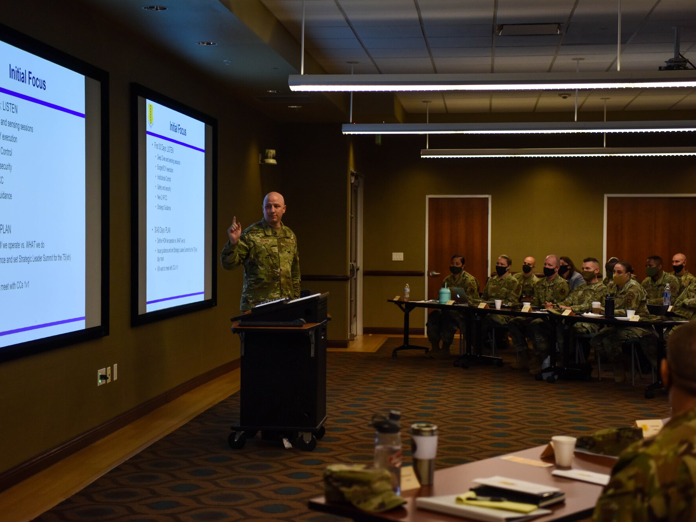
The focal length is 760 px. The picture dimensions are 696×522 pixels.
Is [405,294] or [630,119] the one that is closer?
[405,294]

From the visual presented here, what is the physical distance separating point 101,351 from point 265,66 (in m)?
3.14

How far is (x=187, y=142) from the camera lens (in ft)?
23.6

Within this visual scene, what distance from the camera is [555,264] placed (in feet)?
31.0

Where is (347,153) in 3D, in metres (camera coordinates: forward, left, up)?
(10.85, 0.01, 1.54)

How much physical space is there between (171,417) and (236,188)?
3348 millimetres

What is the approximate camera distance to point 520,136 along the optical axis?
41.1 feet

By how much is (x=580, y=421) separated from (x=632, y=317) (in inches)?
67.6

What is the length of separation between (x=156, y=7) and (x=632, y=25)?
4391 mm

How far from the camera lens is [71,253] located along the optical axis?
5.09 metres

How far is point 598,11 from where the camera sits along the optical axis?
21.7 ft

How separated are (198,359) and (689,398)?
21.7 ft

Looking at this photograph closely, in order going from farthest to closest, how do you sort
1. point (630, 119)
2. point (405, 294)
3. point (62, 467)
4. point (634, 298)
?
point (630, 119), point (405, 294), point (634, 298), point (62, 467)

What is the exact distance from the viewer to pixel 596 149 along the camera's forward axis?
10504mm

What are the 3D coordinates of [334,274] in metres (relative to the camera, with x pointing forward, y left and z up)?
(10.93, 0.20, -0.19)

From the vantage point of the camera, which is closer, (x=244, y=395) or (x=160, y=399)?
(x=244, y=395)

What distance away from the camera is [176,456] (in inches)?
199

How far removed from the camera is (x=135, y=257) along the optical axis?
6.08 metres

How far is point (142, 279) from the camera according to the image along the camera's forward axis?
6.21 meters

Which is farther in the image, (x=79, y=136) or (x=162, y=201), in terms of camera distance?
(x=162, y=201)

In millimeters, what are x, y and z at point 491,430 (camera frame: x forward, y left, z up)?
(5844, -1106, -1307)

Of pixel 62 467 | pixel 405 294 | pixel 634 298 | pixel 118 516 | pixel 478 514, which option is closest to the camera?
pixel 478 514

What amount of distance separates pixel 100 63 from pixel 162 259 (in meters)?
1.81
